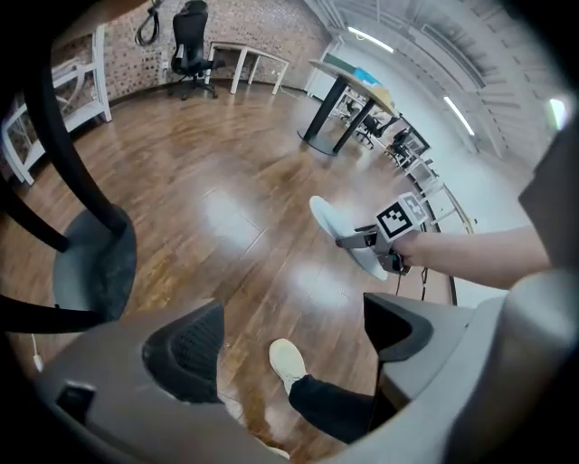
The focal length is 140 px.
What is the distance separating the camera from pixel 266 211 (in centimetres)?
72.8

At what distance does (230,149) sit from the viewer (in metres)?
0.852

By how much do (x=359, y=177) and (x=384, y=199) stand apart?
0.502 metres

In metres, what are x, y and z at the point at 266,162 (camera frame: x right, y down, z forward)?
(-0.179, -0.486, 0.929)

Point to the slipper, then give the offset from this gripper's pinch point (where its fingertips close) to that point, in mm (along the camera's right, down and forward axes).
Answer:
(331, 221), offset (102, -74, 252)

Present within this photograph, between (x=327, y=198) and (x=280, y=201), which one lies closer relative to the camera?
(x=280, y=201)

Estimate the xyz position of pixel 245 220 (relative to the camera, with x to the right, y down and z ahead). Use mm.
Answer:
(-223, -43, 650)

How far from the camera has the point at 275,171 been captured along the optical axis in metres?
0.920

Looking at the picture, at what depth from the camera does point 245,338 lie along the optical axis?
0.419m

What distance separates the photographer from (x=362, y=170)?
5.863 feet

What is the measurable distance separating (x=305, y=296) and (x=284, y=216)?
43.5 cm

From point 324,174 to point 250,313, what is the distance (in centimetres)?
119.8

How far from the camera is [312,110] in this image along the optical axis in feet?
8.607

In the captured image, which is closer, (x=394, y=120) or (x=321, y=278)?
(x=321, y=278)

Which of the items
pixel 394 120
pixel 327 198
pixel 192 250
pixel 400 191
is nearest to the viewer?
pixel 192 250

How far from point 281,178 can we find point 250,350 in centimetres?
95.2

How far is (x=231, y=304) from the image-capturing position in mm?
460

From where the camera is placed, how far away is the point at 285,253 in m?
0.659
